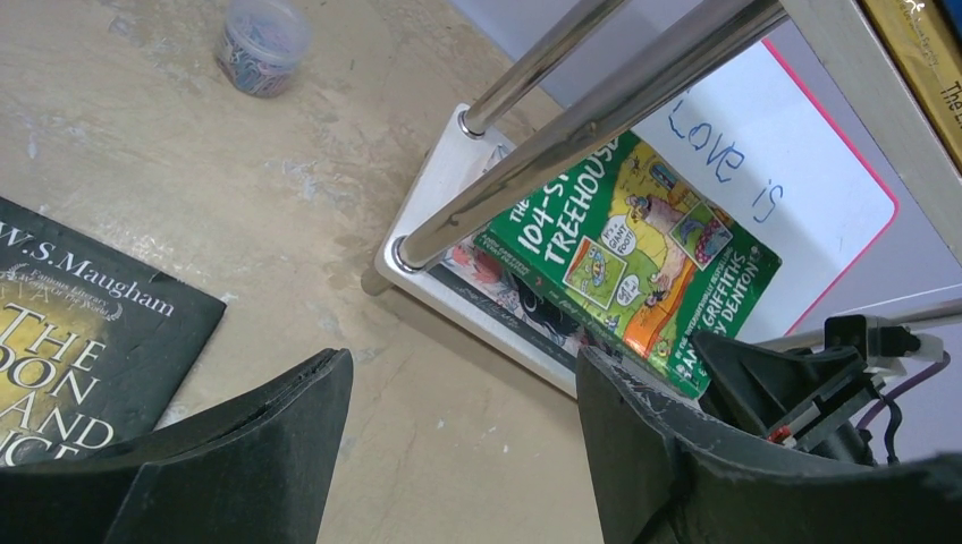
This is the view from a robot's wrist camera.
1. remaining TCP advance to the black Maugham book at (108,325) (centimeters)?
8 centimeters
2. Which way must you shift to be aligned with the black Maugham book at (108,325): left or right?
left
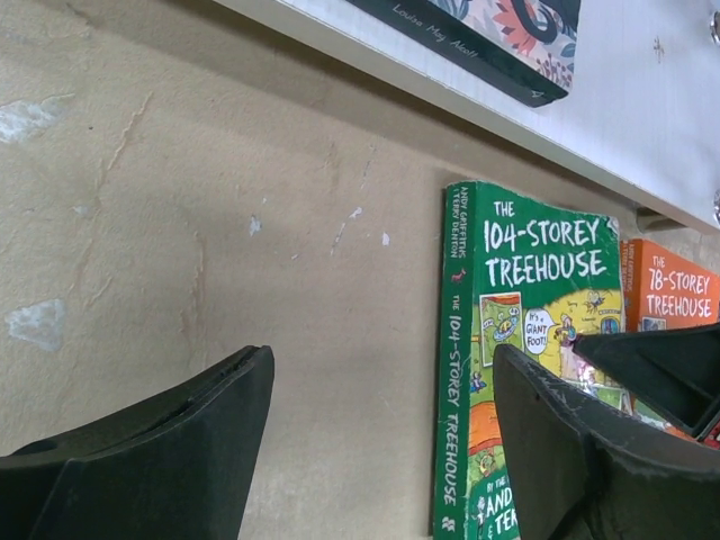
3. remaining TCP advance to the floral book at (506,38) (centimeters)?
12 centimeters
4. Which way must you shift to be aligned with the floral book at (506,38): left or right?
right
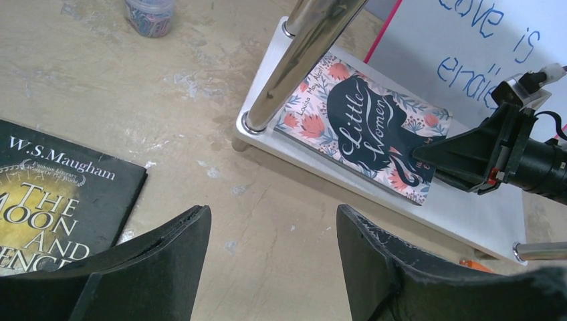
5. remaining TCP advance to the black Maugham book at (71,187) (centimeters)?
9 centimeters
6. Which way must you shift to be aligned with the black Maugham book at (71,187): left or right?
left
